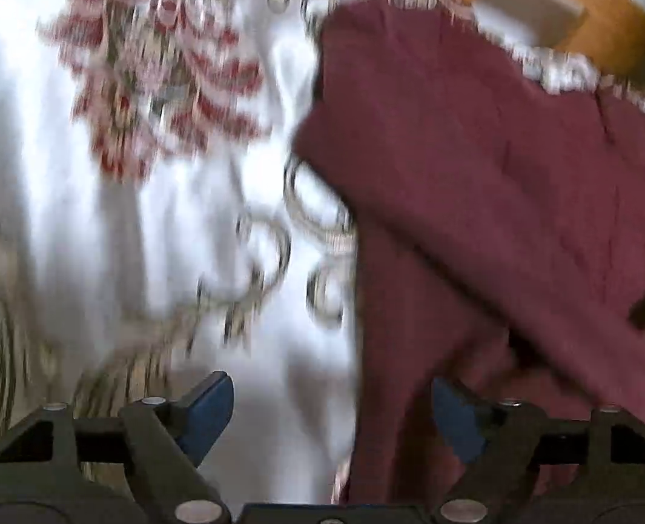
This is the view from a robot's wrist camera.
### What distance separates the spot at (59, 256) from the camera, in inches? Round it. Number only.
6

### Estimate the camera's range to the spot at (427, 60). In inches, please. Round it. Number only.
13

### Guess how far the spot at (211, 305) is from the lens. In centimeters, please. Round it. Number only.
19

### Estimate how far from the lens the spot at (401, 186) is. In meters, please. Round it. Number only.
0.26

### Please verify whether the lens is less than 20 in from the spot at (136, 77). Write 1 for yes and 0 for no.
1

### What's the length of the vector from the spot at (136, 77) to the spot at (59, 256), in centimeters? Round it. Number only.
10

